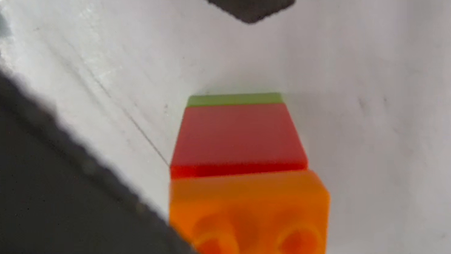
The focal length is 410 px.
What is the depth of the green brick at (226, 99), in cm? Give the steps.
Actual size ≈ 3.1 cm
Opposite edges: (188, 101), (281, 97)
Size in the image = √((281 - 188)² + (101 - 97)²) = 93 px
Depth = focal length × actual size / size in the image = 410 × 3.1 / 93 = 13.7 cm
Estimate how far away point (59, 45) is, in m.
0.129
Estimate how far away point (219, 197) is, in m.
0.077
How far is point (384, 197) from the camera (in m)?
0.151
